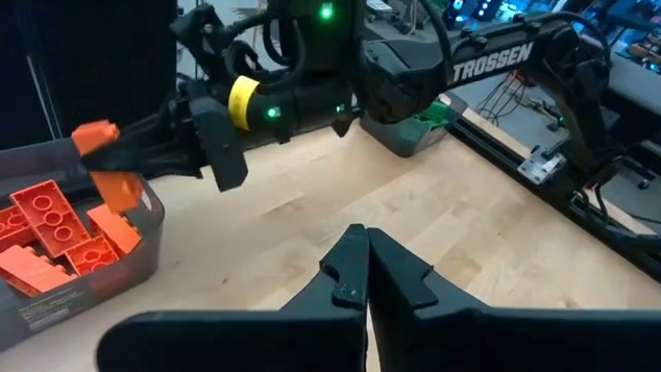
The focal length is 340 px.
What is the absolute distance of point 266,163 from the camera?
50.7 centimetres

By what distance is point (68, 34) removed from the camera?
1152 mm

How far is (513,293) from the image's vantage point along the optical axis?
46.0 centimetres

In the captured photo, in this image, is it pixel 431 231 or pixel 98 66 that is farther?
pixel 98 66

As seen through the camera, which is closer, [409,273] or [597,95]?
[409,273]

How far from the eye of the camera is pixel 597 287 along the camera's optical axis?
20.54 inches

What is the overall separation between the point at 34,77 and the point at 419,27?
4588mm

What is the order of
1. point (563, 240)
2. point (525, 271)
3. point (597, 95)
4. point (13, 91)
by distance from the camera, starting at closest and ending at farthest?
point (597, 95)
point (525, 271)
point (563, 240)
point (13, 91)

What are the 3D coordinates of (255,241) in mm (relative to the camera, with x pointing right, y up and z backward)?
(-88, -66, -401)

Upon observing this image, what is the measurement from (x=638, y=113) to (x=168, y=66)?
68.62 inches

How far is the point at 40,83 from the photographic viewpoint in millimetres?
1163

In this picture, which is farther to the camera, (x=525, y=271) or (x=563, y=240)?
(x=563, y=240)

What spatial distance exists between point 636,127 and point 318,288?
124.4cm

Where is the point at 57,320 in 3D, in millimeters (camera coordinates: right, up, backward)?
(-227, -112, -278)

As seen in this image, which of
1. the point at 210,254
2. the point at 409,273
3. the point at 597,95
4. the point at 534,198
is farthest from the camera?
the point at 534,198

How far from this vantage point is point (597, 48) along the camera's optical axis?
0.385 meters

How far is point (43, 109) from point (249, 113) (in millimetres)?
1383

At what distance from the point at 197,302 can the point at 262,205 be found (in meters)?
0.151

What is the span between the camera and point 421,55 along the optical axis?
1.051 ft

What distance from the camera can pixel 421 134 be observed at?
597 mm

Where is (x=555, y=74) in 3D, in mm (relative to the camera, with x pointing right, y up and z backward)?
(255, 127, -378)

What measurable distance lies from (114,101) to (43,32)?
1.175 ft

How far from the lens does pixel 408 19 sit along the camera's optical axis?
4632mm
